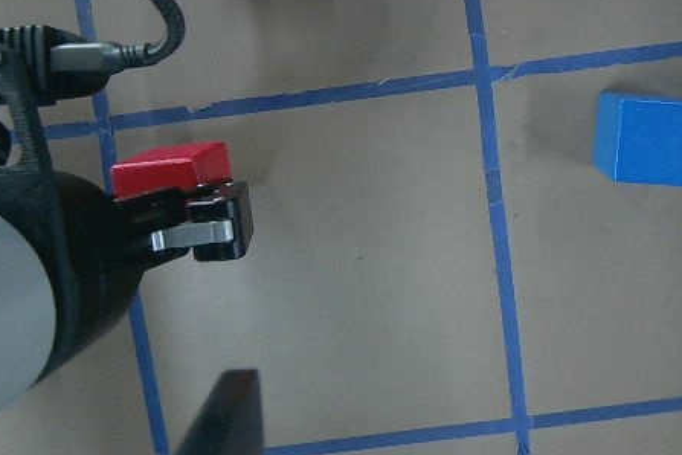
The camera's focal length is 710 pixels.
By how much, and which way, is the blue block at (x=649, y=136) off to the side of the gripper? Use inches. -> right by 4.6
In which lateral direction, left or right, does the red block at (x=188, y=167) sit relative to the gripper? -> left
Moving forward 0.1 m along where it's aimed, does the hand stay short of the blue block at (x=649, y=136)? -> Yes
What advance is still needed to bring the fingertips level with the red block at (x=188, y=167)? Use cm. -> 22.8
